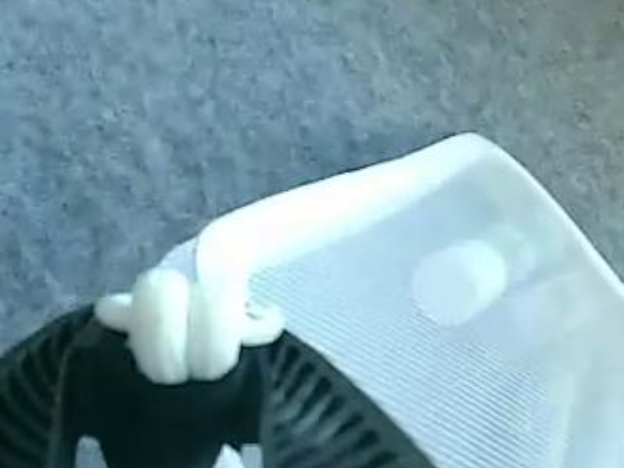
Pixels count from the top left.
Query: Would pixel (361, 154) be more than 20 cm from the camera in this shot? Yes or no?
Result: Yes.
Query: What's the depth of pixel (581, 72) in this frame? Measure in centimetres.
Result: The depth is 39.9 cm.
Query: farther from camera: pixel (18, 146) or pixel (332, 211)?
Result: Pixel (332, 211) is deeper.
